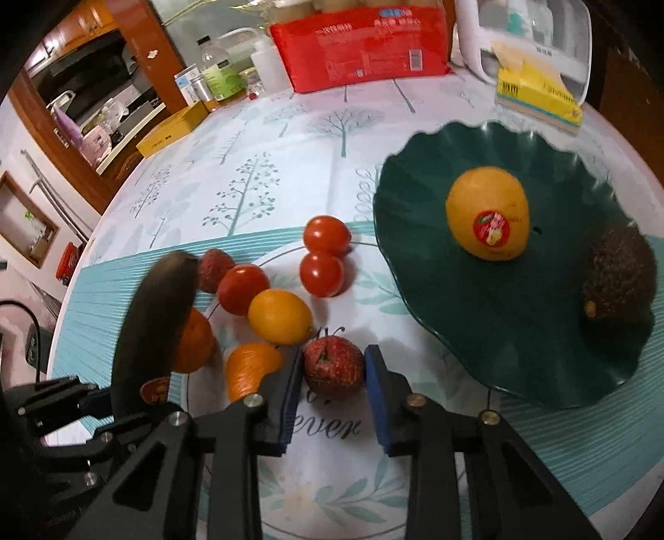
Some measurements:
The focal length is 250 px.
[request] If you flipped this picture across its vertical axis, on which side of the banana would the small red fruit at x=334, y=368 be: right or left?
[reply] Left.
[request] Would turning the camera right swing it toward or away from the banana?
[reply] Away from.
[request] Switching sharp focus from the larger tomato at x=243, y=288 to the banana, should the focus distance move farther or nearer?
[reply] Nearer.
